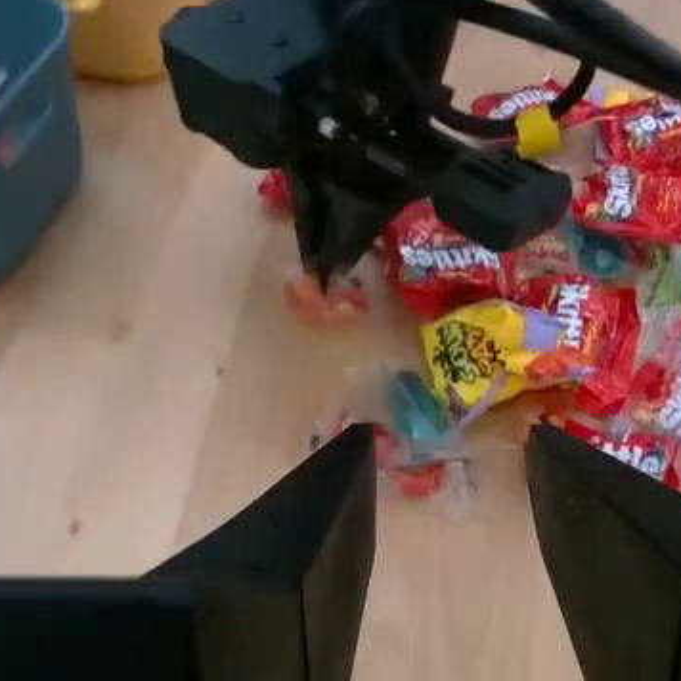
Question: What's the approach-axis offset to the yellow packet at (484, 352) from the fingertips? Reply in plain English.
Answer: About 6.2 inches, forward only.

Question: Does reaching the yellow packet at (484, 352) mean moving the hand left or right? Reply in plain English.
Answer: From what I can see, right.

